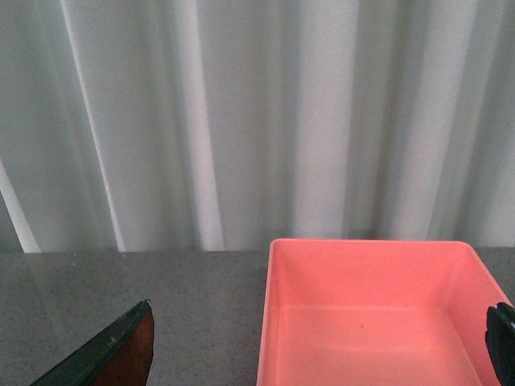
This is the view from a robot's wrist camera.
- end effector lateral offset to the pink bin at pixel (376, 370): 101 mm to the right
- the pink bin distance along gripper axis: 233 mm
- gripper-frame vertical shift to the pink bin: 300 mm down
